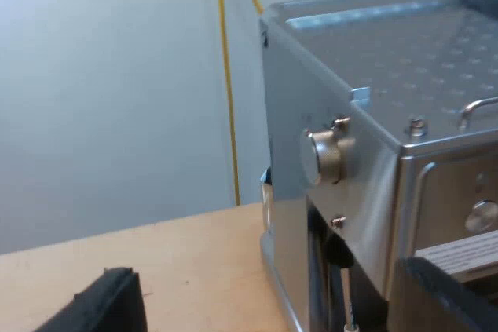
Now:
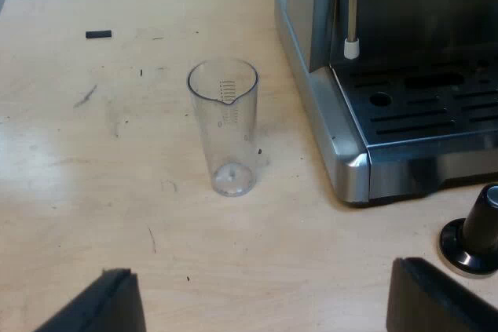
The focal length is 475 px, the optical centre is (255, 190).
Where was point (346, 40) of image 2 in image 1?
[346, 327]
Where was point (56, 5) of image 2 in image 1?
[41, 261]
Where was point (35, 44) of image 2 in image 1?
[20, 313]
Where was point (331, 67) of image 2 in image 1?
out of view
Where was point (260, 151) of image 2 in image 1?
out of view
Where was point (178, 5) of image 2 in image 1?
[164, 250]
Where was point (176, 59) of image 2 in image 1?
[167, 318]
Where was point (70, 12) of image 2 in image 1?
[55, 268]
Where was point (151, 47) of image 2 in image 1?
hidden
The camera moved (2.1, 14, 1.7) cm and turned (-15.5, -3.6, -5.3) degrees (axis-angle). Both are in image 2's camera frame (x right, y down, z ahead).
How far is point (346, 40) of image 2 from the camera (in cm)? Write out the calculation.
Match in image 1: (346, 327)
Lens distortion: small
With the camera's turn undone = (346, 327) rotated by (15.5, 3.6, 5.3) degrees = (366, 205)
Disparity in y = 205 - 40 = 165 px
Pixels from centre = 205 - 190 = 15 px
Depth = (focal length * move down - pixels from centre * move ahead) / disparity = (475 * 14 - 15 * 1.7) / 165 = (6650 - 25.5) / 165 = 6624.5 / 165 = 40.1 cm
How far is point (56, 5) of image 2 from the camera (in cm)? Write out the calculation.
Match in image 1: (41, 261)
Lens distortion: small
With the camera's turn undone = (41, 261) rotated by (15.5, 3.6, 5.3) degrees = (76, 113)
Disparity in y = 113 - 5 = 108 px
Pixels from centre = 113 - 190 = -77 px
Depth = (focal length * move down - pixels from centre * move ahead) / disparity = (475 * 14 - (-77) * 1.7) / 108 = (6650 - (-130.9)) / 108 = 6780.9 / 108 = 62.8 cm
